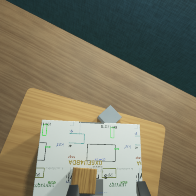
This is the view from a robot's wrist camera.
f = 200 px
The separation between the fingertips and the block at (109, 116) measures 31 centimetres.
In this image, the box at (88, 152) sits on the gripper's left.
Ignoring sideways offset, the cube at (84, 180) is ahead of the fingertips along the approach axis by 14 centimetres.
